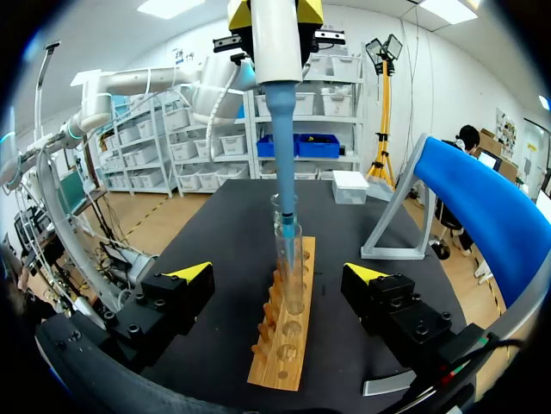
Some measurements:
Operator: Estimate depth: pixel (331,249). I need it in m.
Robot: 0.39 m
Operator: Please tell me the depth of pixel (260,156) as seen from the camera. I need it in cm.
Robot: 190 cm
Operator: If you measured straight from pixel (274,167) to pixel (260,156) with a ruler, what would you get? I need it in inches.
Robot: 15 in
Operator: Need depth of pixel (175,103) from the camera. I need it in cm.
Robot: 204 cm
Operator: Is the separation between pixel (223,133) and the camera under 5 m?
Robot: Yes
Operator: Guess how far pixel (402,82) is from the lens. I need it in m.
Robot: 1.55 m
